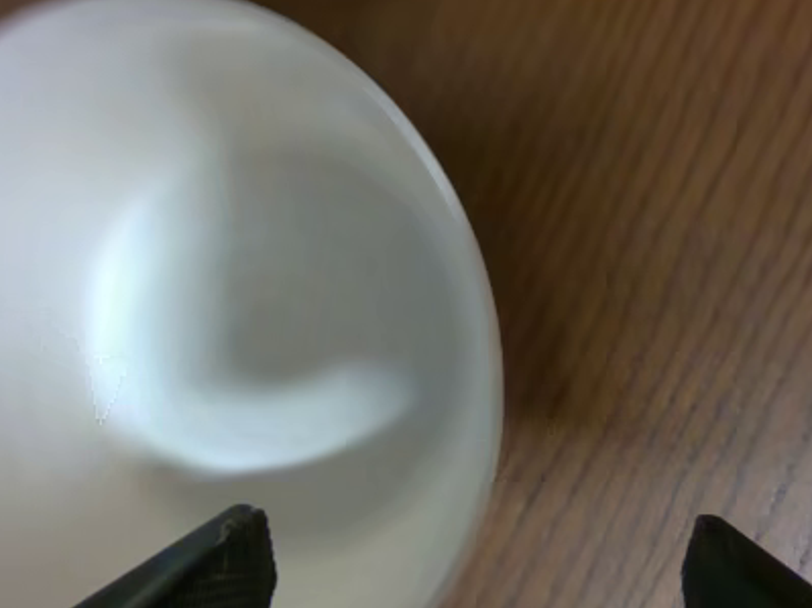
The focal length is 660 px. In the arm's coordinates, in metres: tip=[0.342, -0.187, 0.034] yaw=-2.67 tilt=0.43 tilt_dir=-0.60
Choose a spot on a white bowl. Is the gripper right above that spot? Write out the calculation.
White bowl: pixel (165, 314)
Spot straight below the gripper: (516, 478)
Offset right in the picture ≈ -0.082 m
Offset up in the picture ≈ 0.034 m
Picture right, in the arm's axes = (cos(yaw), sin(yaw)) = (cos(-2.67), sin(-2.67)) = (-0.891, -0.454)
Picture up, in the arm's axes = (-sin(yaw), cos(yaw)) = (0.454, -0.891)
Move = offset right · picture right + offset up · picture up = -0.082 · (-0.891, -0.454) + 0.034 · (0.454, -0.891) = (0.088, 0.007) m
Goal = tip + move = (0.342, -0.187) + (0.088, 0.007) = (0.430, -0.180) m
Distance to move = √(0.088² + 0.007²) = 0.088 m
Lined up (within 0.02 m)? 0.088 ≥ 0.02, so no
